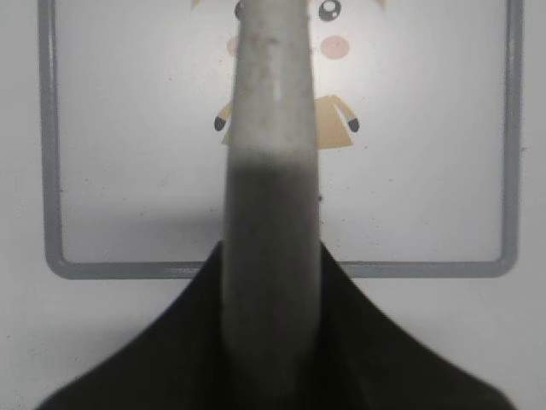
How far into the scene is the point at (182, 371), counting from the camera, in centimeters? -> ~6.4 cm.
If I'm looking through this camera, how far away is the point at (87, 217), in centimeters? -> ~20.0 cm.
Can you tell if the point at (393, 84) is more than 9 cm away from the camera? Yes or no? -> Yes.
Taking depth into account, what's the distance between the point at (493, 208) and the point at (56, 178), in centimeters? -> ~20.7 cm.
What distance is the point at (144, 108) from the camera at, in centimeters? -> ~19.6 cm.
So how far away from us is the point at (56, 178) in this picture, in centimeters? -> ~19.8 cm.
